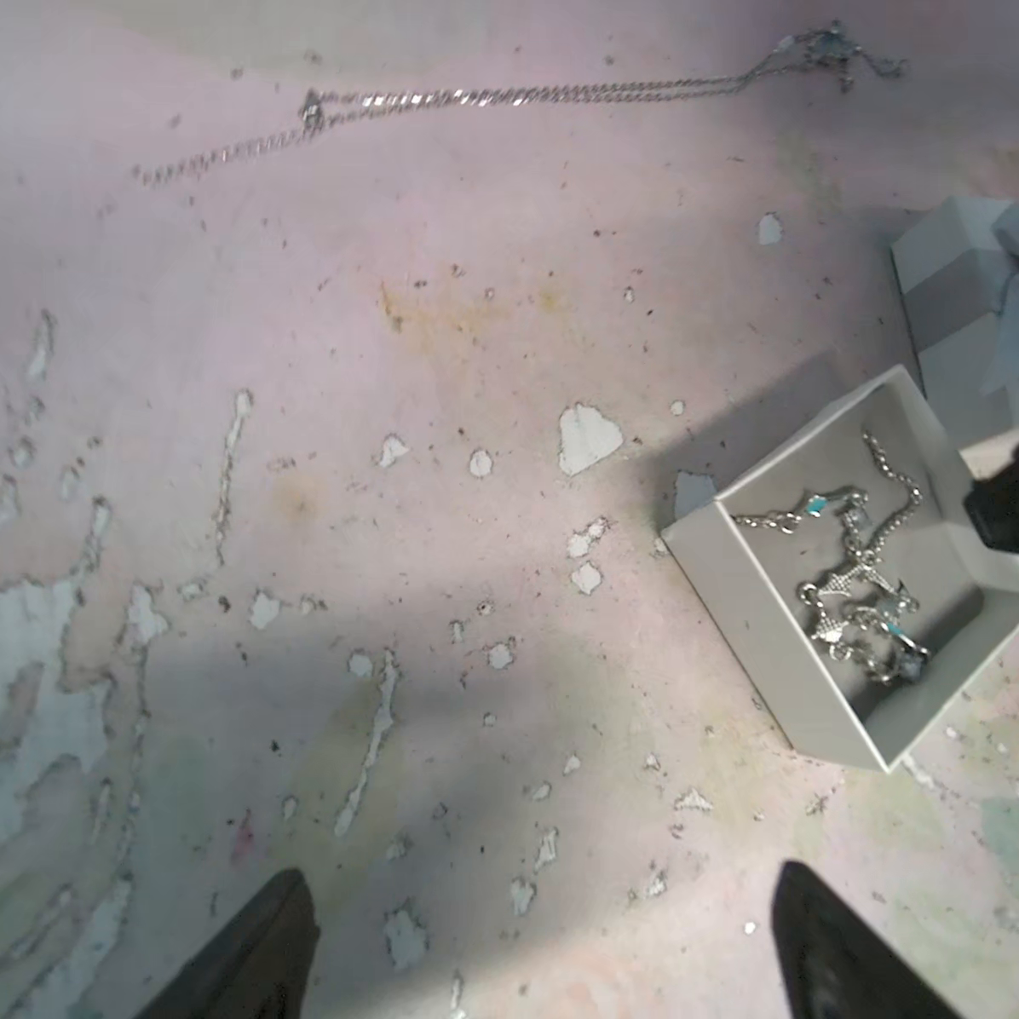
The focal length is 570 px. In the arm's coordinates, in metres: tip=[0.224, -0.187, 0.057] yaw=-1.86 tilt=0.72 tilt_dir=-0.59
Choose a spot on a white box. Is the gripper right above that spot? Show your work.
White box: at (851, 722)
Going straight down, the gripper lands at: (493, 814)
Gap right in the picture ≈ 0.082 m
Gap up in the picture ≈ 0.020 m
Picture right, in the arm's axes = (cos(yaw), sin(yaw)) = (cos(-1.86), sin(-1.86)) = (-0.285, -0.958)
Picture up, in the arm's axes = (-sin(yaw), cos(yaw)) = (0.958, -0.285)
Move = gap right * picture right + gap up * picture up = 0.082 * (-0.285, -0.958) + 0.020 * (0.958, -0.285) = (-0.004, -0.084) m
New position = tip + move = (0.224, -0.187) + (-0.004, -0.084) = (0.220, -0.271) m
Distance to move = sqrt((-0.004)^2 + (-0.084)^2) = 0.084 m
Lined up (within 0.02 m)? 0.084 >= 0.02, so no
